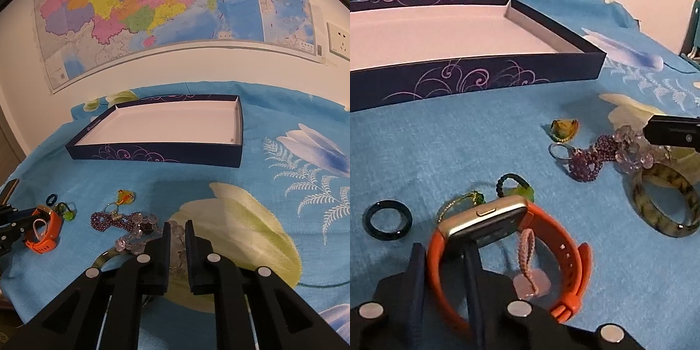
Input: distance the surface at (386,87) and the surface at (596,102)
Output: 18.5 centimetres
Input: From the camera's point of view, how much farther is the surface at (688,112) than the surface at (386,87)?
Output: 14.8 centimetres
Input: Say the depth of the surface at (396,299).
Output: 7.7 centimetres
